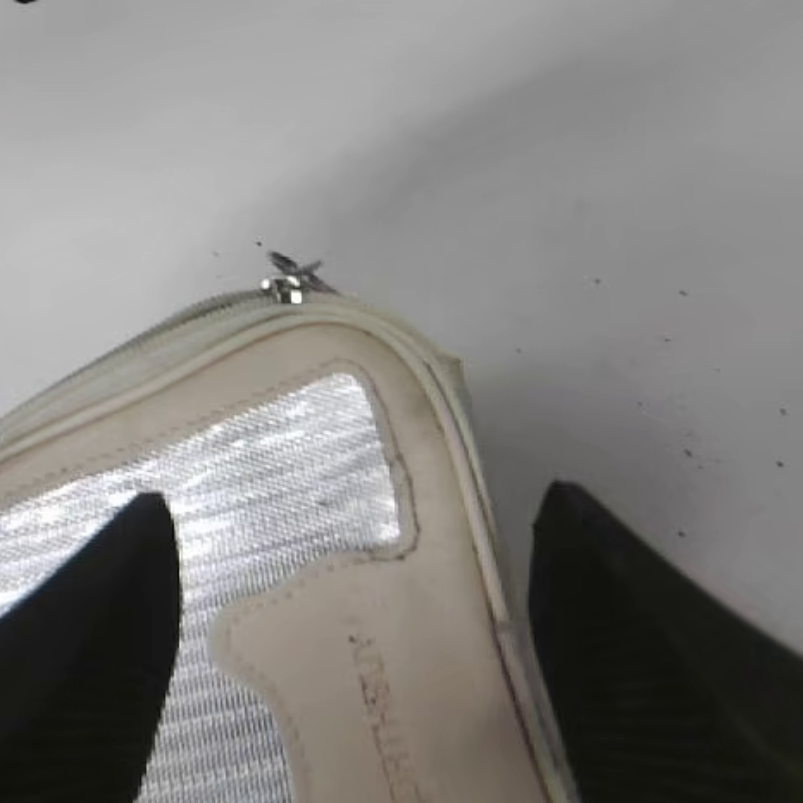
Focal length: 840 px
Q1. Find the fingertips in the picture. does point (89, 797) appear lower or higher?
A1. lower

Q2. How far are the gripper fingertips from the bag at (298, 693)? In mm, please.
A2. around 59mm

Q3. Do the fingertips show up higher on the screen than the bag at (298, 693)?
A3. yes

